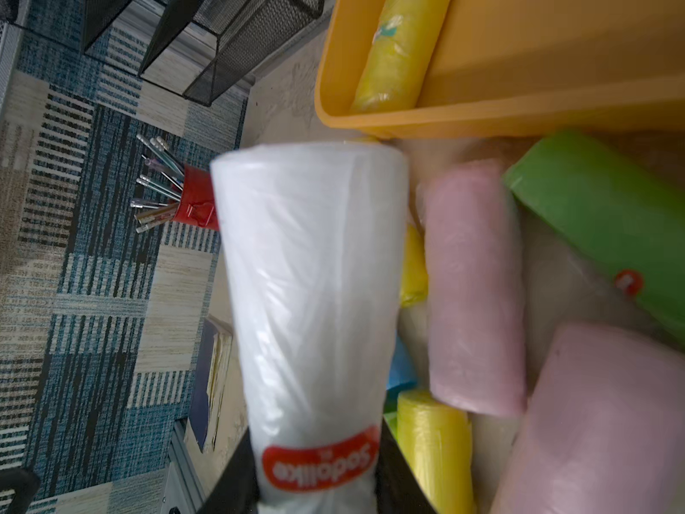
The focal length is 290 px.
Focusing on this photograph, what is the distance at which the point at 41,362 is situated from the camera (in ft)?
1.513

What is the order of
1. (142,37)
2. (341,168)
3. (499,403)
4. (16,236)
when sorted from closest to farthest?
(341,168) → (499,403) → (16,236) → (142,37)

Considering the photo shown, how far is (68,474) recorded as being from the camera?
1.659ft

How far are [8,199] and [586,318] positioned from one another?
72.0 centimetres

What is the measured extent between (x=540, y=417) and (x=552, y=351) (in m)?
0.029

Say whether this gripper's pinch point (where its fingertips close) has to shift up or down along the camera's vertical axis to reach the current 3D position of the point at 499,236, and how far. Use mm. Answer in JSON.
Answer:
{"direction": "up", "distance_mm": 61}

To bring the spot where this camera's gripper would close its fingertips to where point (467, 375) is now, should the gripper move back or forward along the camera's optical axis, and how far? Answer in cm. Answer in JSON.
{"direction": "forward", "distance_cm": 7.6}

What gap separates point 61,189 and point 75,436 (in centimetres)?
43.3

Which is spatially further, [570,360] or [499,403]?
[499,403]

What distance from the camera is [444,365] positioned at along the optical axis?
0.181 metres

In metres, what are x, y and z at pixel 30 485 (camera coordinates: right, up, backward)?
(-0.211, -0.144, -0.176)

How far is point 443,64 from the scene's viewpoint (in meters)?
0.254

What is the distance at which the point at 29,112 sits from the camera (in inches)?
16.46

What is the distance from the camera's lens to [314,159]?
6.0 centimetres

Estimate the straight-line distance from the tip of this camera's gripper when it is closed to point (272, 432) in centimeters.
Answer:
2.6

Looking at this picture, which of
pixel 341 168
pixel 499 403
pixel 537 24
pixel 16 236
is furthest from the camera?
pixel 16 236

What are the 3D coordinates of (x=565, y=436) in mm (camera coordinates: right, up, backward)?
(96, -73, -135)

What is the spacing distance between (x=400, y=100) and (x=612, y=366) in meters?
0.212

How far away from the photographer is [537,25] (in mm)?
209

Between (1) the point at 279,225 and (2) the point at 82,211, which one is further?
(2) the point at 82,211

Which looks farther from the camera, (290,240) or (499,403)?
(499,403)

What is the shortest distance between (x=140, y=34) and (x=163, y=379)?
649 millimetres

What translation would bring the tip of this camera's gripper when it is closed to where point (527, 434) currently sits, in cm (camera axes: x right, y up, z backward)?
(9.6, -2.9, -5.2)

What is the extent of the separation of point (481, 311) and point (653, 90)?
0.353 ft

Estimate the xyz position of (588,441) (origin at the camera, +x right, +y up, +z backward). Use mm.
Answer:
(102, -72, -131)

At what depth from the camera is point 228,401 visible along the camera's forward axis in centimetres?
46.0

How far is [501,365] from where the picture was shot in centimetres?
16.5
